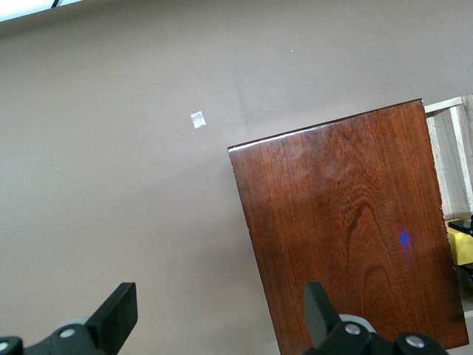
left or right of the gripper, the yellow block at (460, 240)? Answer in JSON.
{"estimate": "right"}
Along the gripper's axis, how far is the yellow block at (460, 240) ahead of the jaws, in centimeters? Roughly is fine. Answer in JSON.
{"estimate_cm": 23}
